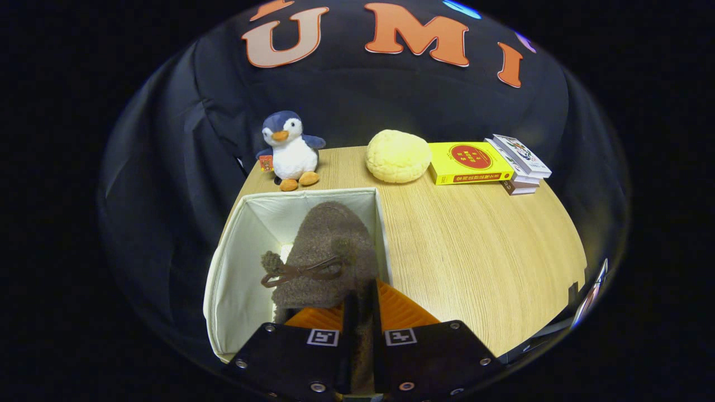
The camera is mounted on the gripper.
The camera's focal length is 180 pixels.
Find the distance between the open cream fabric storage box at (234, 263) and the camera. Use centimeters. about 18.4 cm
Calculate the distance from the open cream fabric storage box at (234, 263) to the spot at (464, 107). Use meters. about 0.818 m
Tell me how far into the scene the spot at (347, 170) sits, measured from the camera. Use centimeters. about 51.0 cm
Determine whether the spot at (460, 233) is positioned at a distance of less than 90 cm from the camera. yes
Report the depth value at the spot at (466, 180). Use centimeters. about 45.2 cm
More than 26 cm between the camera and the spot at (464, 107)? yes
